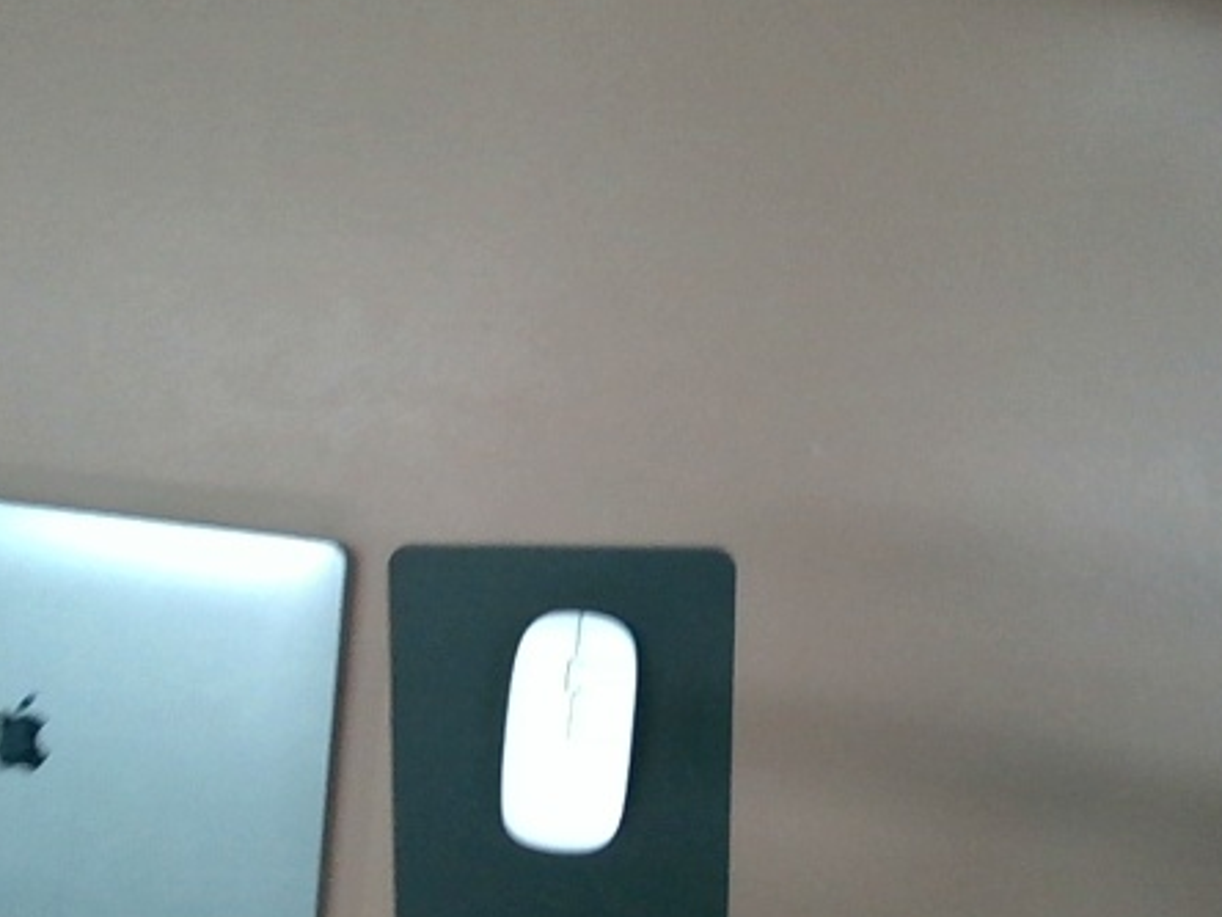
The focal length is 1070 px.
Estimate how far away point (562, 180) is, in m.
0.485
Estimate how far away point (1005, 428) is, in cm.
49.4
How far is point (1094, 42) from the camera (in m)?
0.475
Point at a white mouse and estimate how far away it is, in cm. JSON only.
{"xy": [576, 676], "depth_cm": 49.3}
